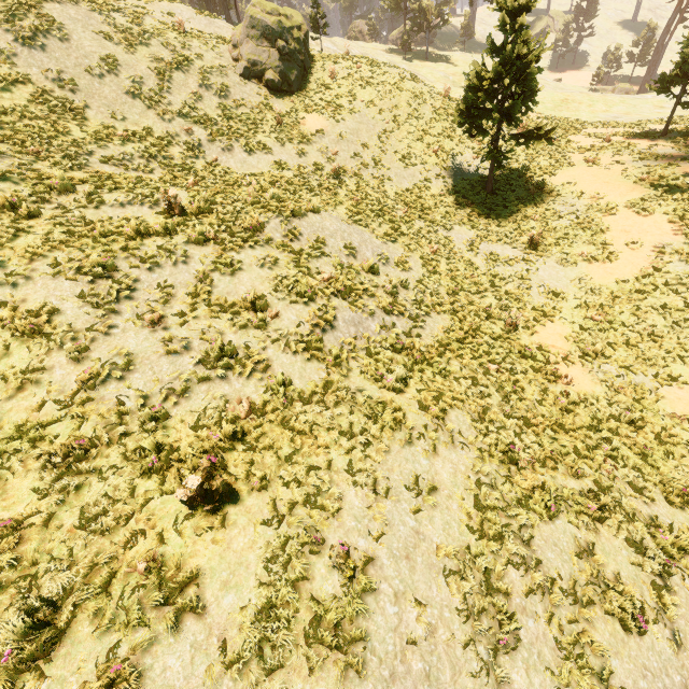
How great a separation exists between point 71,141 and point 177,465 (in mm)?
13576

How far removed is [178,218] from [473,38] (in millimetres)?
96052

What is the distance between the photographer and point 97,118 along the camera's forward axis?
14.1 m

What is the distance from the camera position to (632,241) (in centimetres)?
1478

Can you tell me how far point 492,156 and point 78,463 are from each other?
770 inches

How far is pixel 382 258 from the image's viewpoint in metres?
13.2

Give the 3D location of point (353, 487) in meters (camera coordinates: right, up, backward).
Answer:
(0.16, -2.47, -5.97)

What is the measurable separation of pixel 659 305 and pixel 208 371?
51.7 ft

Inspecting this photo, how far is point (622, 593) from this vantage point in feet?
19.8

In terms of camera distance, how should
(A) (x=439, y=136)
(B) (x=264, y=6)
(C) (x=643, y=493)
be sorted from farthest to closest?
(A) (x=439, y=136) > (B) (x=264, y=6) > (C) (x=643, y=493)

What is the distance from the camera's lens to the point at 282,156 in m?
16.9

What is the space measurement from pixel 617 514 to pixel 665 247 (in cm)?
1248

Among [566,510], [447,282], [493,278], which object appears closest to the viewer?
[566,510]

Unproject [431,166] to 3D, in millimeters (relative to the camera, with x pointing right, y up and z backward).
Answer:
(5216, 10724, -20734)

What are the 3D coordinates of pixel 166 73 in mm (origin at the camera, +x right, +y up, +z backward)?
(-8582, 13042, -16594)

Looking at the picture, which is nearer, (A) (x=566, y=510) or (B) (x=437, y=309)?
(A) (x=566, y=510)

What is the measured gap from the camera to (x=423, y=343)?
406 inches

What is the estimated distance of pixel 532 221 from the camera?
58.4 feet

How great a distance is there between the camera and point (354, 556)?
16.9ft

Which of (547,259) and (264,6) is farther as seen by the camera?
(264,6)

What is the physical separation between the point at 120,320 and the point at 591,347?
47.1 ft

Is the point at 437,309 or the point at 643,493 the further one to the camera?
the point at 437,309

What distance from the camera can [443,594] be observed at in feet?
17.0
